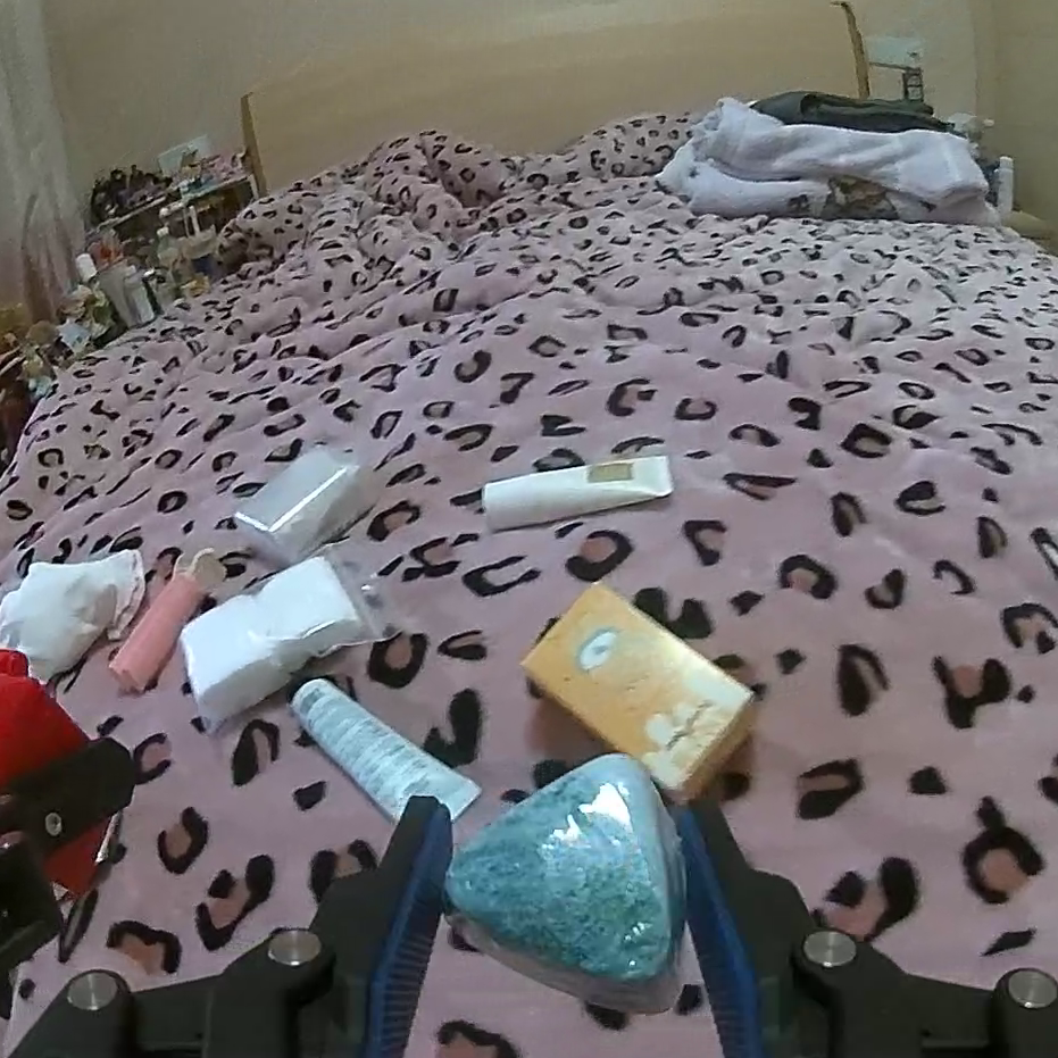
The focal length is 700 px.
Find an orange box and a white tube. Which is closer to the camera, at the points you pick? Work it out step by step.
Orange box: pixel (658, 702), depth ≈ 25.5 cm
White tube: pixel (626, 481), depth ≈ 38.0 cm
Depths: 25.5 < 38.0
Answer: orange box
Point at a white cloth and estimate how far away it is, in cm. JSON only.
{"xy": [740, 164], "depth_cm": 86.8}
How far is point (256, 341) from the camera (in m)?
0.818
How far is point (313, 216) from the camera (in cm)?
101.1
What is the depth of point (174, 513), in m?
0.496
